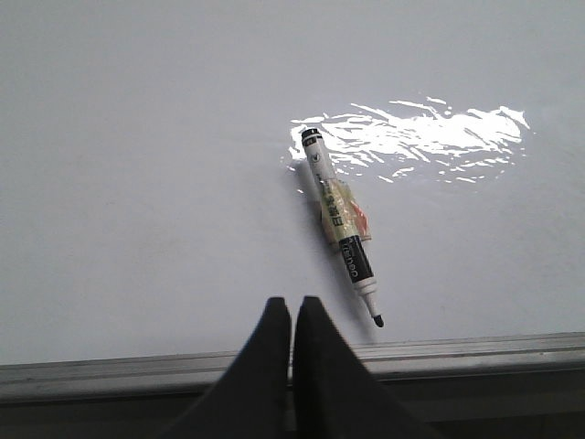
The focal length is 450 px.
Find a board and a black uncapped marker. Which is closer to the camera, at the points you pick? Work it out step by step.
Board: at (138, 183), depth ≈ 31.9 cm
Black uncapped marker: at (340, 224), depth ≈ 28.8 cm
Depths: 28.8 < 31.9
Closer to the camera: black uncapped marker
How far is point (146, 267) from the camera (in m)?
0.297
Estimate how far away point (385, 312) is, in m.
0.294
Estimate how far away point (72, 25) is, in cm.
36.7
